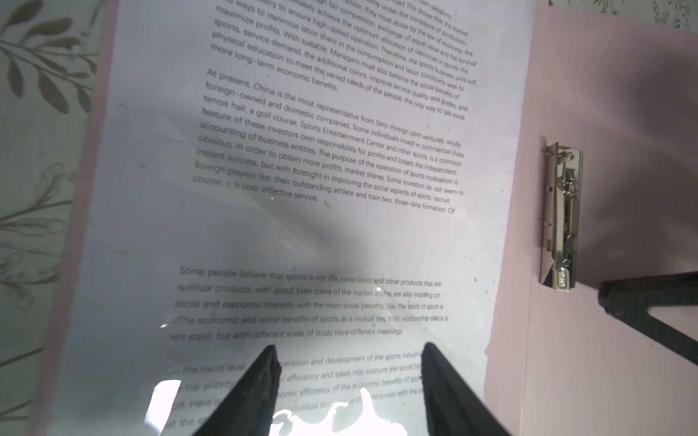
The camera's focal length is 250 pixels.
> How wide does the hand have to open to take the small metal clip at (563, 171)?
About 2.5cm
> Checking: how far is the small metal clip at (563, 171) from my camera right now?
About 17.3cm
